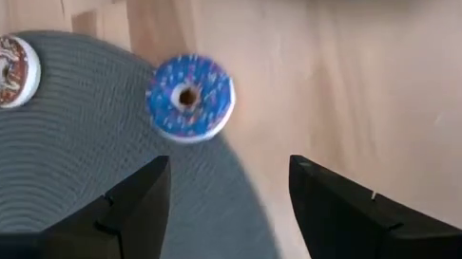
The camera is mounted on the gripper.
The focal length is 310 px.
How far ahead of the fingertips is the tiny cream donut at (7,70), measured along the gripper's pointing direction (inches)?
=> 4.3 in
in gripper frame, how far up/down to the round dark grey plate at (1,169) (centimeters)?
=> Down: 6.2 cm
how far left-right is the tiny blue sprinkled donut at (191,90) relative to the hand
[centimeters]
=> Left: 1.9 cm
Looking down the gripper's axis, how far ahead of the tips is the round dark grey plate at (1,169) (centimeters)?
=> 10.4 cm
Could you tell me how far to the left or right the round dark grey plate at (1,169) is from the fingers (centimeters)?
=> Left: 16.3 cm
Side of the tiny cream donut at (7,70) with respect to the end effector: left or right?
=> Left
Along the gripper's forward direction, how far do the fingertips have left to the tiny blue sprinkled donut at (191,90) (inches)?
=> 2.7 in
